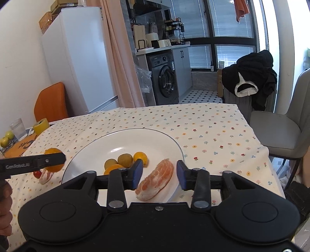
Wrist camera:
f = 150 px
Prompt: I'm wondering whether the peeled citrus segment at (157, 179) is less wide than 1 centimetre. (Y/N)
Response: N

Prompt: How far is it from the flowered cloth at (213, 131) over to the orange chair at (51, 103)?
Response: 125.2 centimetres

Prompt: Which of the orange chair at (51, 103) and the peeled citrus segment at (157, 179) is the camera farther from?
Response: the orange chair

